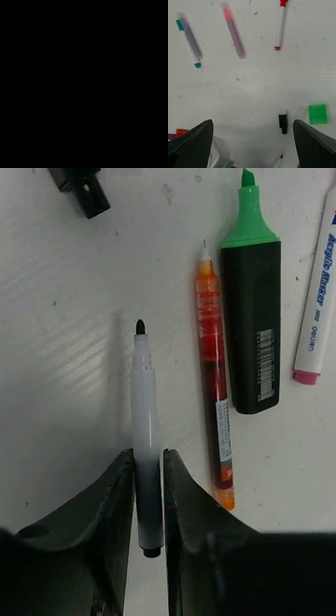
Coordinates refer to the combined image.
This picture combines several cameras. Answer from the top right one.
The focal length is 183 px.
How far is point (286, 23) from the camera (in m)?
0.308
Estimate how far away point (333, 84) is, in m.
0.279
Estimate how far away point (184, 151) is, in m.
0.088
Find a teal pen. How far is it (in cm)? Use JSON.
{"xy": [189, 43], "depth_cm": 39.0}
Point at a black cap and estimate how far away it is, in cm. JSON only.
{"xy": [283, 122], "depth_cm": 30.4}
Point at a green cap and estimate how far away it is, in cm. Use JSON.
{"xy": [318, 114], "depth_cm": 28.1}
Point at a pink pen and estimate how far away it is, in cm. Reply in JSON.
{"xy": [233, 30], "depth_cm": 34.4}
